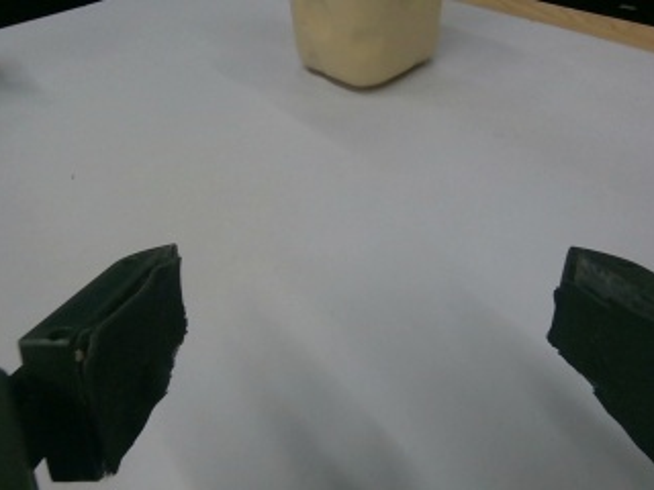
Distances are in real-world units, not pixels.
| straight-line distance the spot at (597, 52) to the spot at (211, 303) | 32.4 centimeters |
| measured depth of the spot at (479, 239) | 20.3 centimeters |
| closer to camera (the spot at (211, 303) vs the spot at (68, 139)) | the spot at (211, 303) |
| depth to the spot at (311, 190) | 23.7 centimeters |
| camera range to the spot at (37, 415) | 6.2 centimeters |
